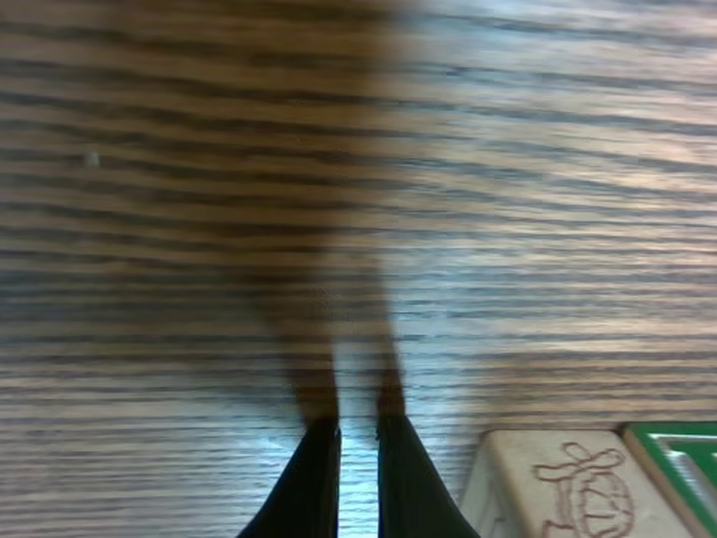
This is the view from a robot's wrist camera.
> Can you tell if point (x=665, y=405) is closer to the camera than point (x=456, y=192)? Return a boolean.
False
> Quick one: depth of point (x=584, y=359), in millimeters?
92 mm.
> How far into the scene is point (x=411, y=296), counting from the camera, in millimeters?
82 mm.
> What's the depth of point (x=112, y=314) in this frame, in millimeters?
78 mm.
